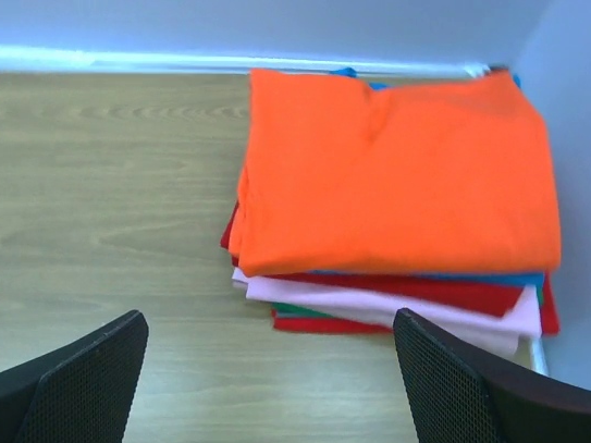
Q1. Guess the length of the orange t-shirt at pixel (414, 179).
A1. 0.233 m

